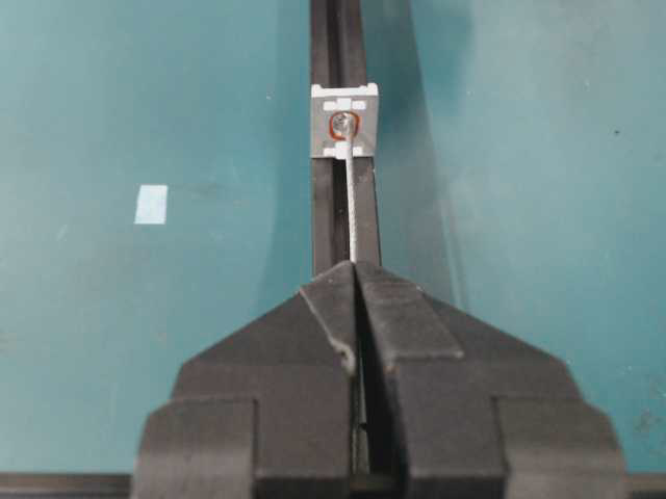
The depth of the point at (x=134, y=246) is 23.9 cm.
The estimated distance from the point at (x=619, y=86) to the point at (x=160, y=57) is 19.5 cm.
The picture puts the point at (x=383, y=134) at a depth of 26.8 cm.
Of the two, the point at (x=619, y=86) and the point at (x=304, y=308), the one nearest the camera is the point at (x=304, y=308).
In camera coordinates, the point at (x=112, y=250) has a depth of 23.8 cm.
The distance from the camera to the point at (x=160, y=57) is 29.1 cm.
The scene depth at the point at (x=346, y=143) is 20.5 cm.
